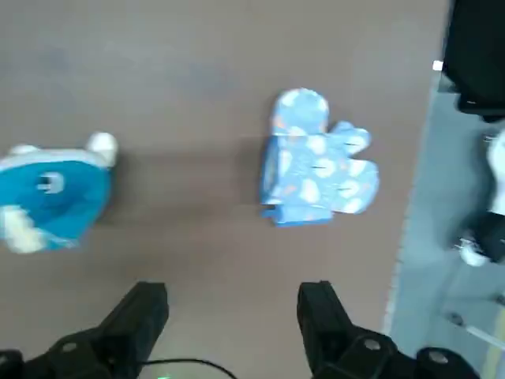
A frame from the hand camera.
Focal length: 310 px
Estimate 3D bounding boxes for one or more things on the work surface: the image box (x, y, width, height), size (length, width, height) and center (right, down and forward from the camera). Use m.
- blue plush toy: [260, 88, 119, 138]; [0.256, 0.252, 0.047]; [0.145, -0.050, 0.593] m

